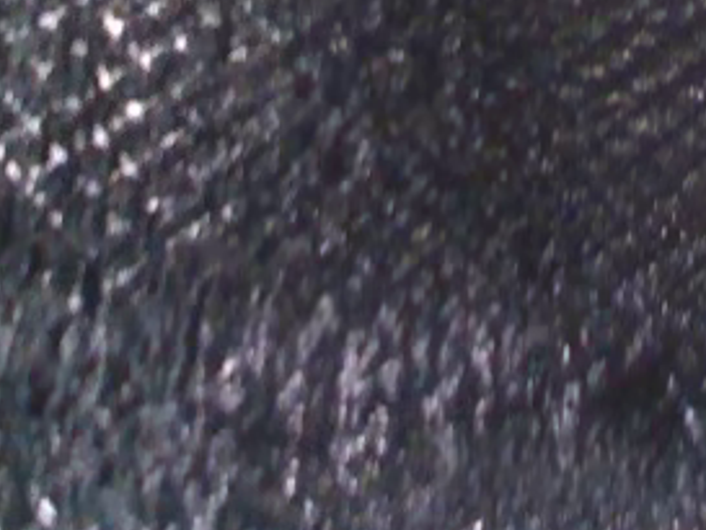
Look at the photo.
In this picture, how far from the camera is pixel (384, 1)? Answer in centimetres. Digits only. 34.7
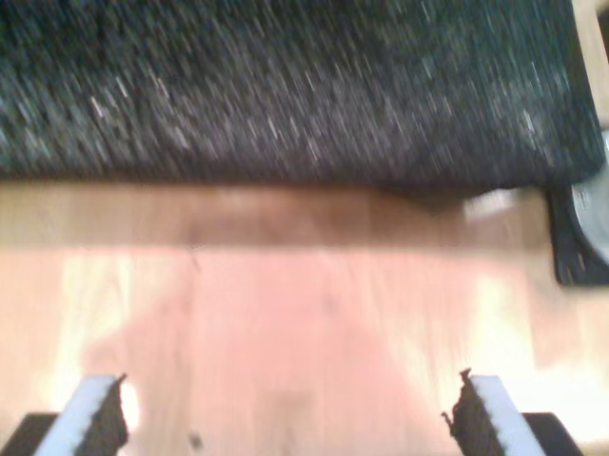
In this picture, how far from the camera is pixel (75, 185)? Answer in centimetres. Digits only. 39.3
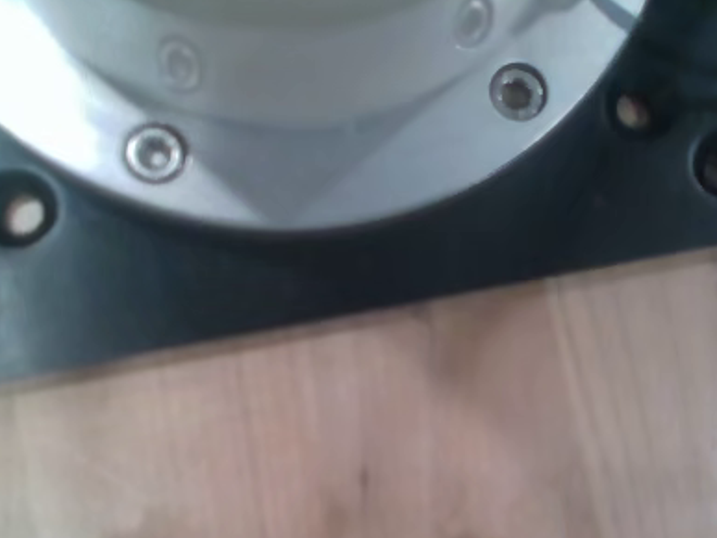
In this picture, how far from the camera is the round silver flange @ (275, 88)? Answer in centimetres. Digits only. 11.7
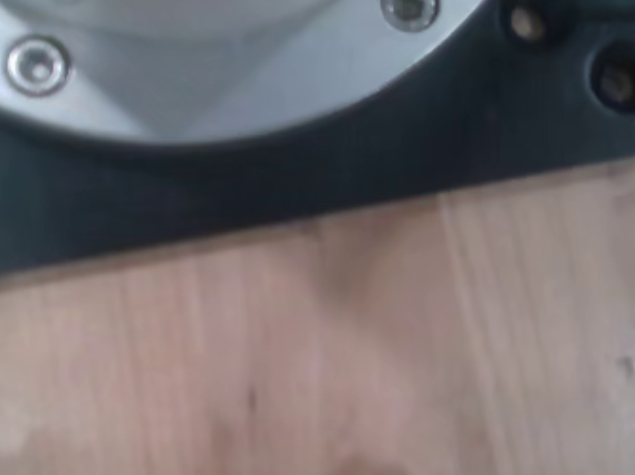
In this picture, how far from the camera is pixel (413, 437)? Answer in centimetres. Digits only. 18.2
